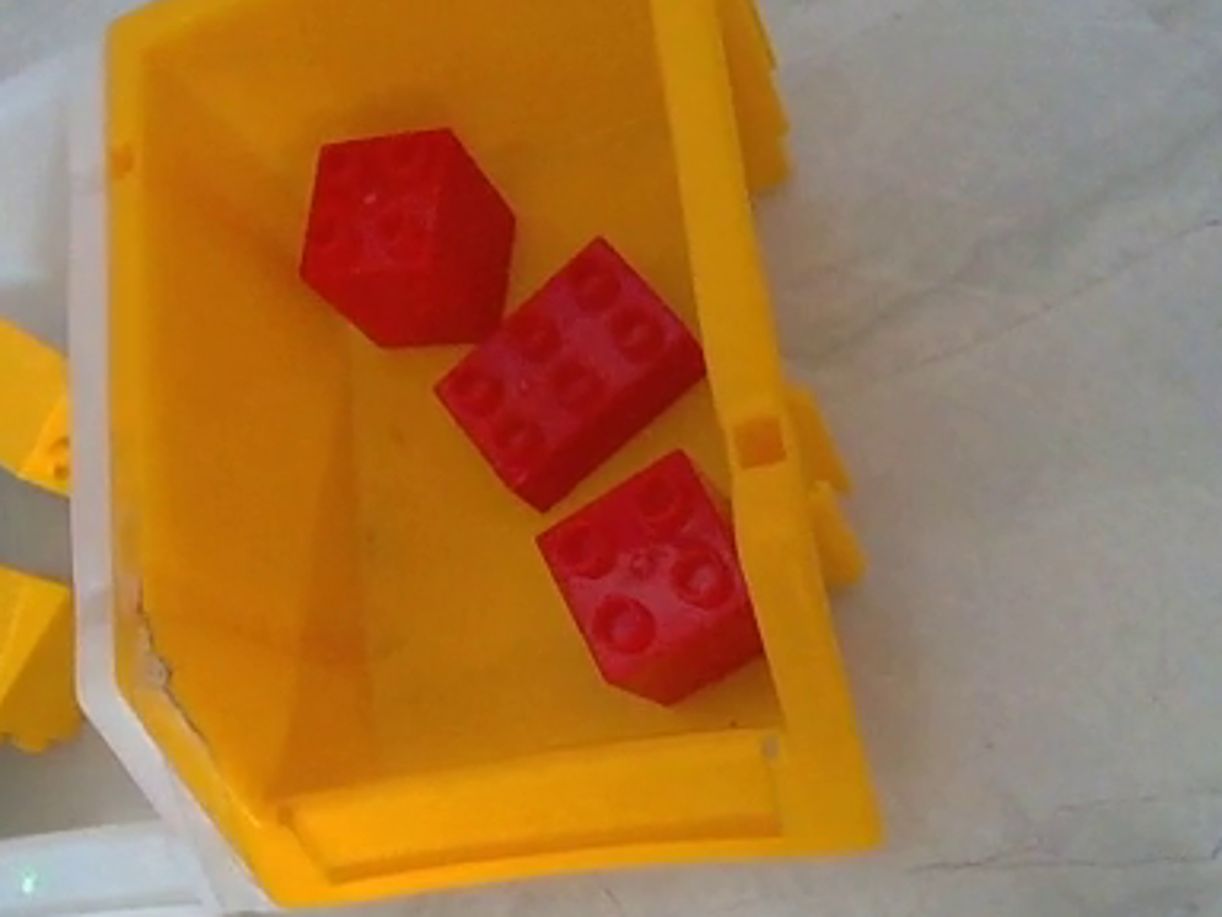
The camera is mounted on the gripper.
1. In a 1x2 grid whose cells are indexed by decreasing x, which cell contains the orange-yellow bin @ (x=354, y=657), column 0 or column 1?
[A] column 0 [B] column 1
B
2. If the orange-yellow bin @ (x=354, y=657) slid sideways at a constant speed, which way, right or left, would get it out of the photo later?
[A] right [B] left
A
